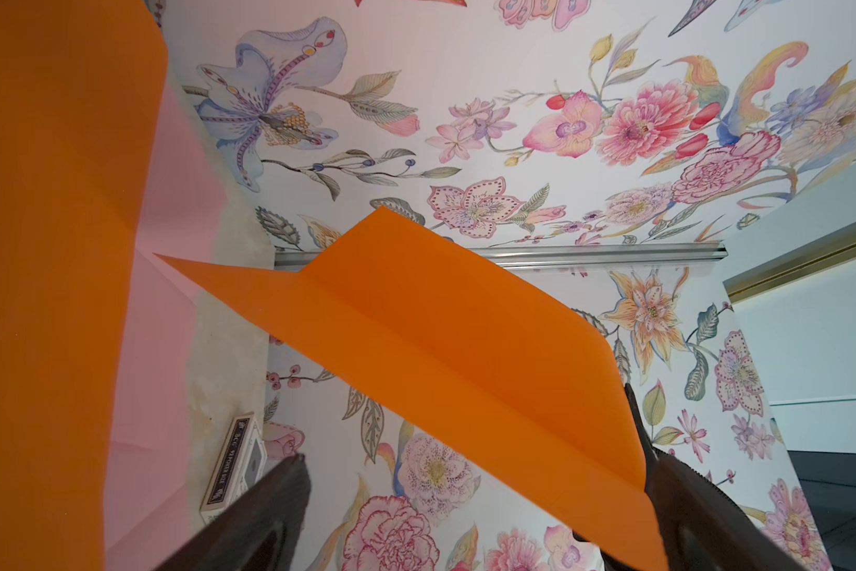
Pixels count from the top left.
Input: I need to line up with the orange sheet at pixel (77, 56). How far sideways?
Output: About 19cm left, I think.
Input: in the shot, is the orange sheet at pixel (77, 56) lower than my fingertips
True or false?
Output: False.
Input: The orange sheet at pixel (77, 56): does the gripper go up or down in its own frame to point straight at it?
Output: Move the gripper up.
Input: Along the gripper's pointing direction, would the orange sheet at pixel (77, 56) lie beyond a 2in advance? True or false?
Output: true
